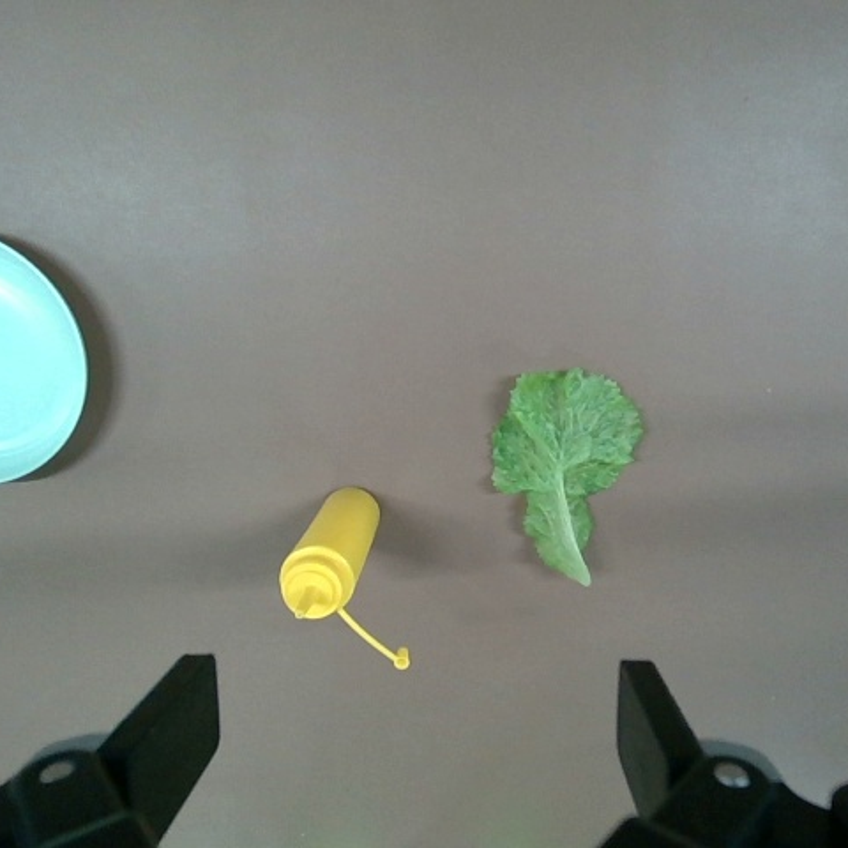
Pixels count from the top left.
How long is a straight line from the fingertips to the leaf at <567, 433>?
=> Roughly 38.5 cm.
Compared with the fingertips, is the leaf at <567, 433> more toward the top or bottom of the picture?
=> Top.
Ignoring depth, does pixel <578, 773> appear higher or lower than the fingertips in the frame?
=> Lower.
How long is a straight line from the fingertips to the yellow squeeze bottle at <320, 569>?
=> Roughly 27.1 cm.
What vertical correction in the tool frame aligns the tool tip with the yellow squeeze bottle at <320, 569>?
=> Down 5.8 cm.
